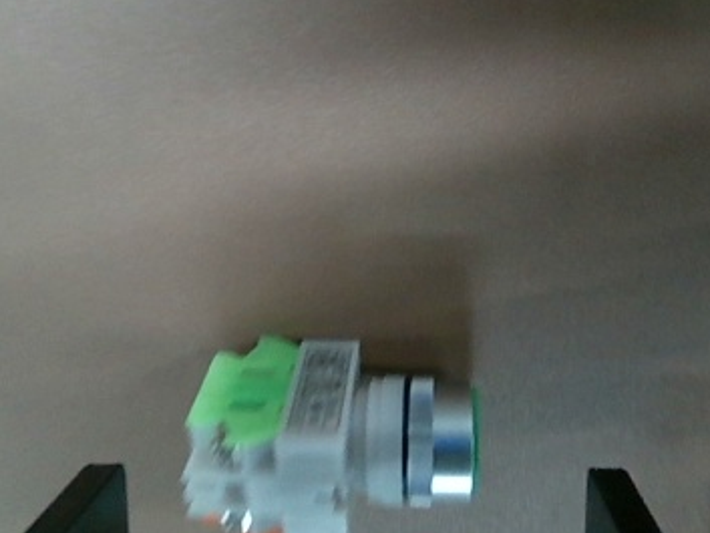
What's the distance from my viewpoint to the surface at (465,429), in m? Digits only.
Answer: 0.171
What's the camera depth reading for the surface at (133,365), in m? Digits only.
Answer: 0.202
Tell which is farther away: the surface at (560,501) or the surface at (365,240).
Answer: surface at (560,501)
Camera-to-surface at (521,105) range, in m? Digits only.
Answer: 0.158
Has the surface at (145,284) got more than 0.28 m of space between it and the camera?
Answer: no
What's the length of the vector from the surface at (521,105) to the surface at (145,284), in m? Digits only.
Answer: 0.097
